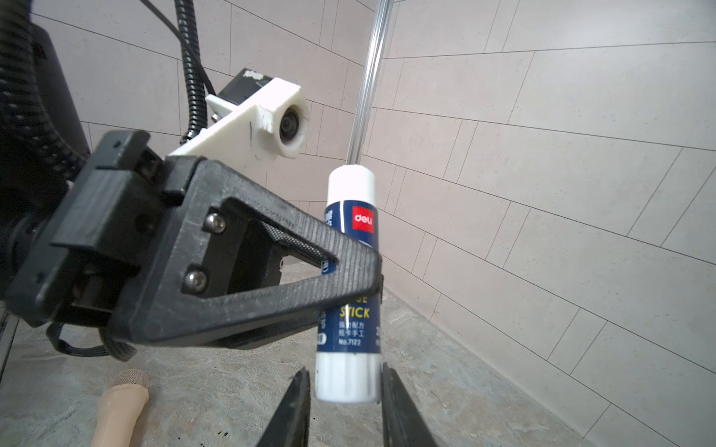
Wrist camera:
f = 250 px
What's the horizontal offset of the glue stick near (351, 216) from the tool tip in this view?
Right 0.4 centimetres

How far ahead of the fingertips, in the direction they point, is the glue stick near (351, 216)?
[a] 3.8 centimetres
[b] 8.2 centimetres
[c] 1.8 centimetres
[a] 3.8 centimetres

